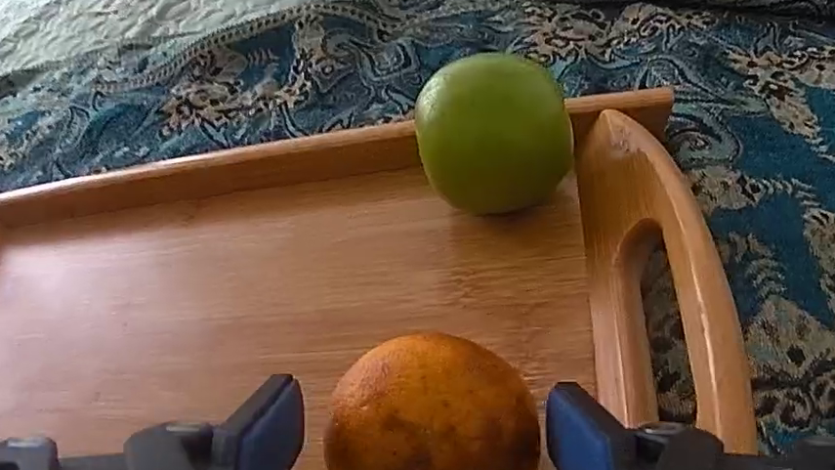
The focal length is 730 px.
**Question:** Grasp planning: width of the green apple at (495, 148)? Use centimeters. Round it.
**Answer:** Around 5 centimeters

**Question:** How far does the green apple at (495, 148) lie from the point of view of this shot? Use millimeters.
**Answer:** Around 239 millimeters

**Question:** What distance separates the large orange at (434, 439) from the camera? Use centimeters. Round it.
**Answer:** Around 15 centimeters

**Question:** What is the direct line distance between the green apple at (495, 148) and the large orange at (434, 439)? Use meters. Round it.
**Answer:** Around 0.11 meters

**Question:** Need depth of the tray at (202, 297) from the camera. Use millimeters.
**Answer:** Around 270 millimeters

